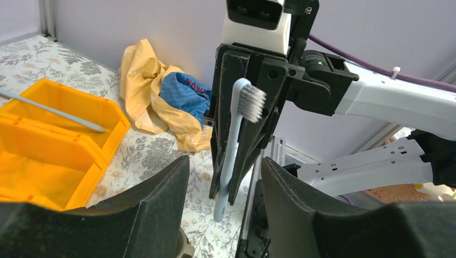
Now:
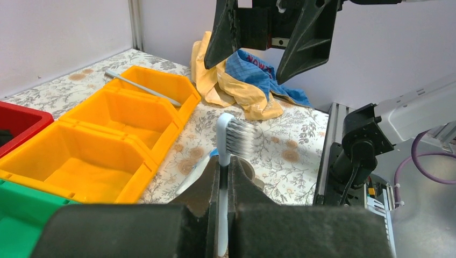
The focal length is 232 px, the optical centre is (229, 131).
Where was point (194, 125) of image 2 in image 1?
[121, 158]
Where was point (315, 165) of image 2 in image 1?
[241, 205]
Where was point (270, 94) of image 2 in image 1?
[204, 118]
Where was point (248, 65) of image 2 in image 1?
[185, 90]
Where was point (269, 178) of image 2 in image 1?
[198, 224]
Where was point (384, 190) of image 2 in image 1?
hidden
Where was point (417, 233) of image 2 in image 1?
out of view
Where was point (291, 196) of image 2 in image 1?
[218, 244]
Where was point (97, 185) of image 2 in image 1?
out of view
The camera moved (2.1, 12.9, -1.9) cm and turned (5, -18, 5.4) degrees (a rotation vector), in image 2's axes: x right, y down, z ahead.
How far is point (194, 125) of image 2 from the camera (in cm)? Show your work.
Match in image 1: (121, 158)
Lens distortion: small
With the camera's turn undone = (121, 158) rotated by (-5, 18, -5.4) degrees = (203, 182)
Shift in y = 182 - 125 = 57 px
Pixels from centre = 182 - 131 = 51 px
Depth = (focal length · move down - pixels from centre · move ahead) / shift = (232 · 12.9 - 51 · (-1.9)) / 57 = (2992.8 - (-96.9)) / 57 = 3089.7 / 57 = 54.2 cm
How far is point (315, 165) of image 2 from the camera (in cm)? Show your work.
Match in image 1: (241, 205)
Lens distortion: small
With the camera's turn undone = (241, 205) rotated by (-5, 18, -5.4) degrees = (329, 229)
Shift in y = 229 - 165 = 64 px
Pixels from centre = 229 - 131 = 98 px
Depth = (focal length · move down - pixels from centre · move ahead) / shift = (232 · 12.9 - 98 · (-1.9)) / 64 = (2992.8 - (-186.2)) / 64 = 3179 / 64 = 49.7 cm
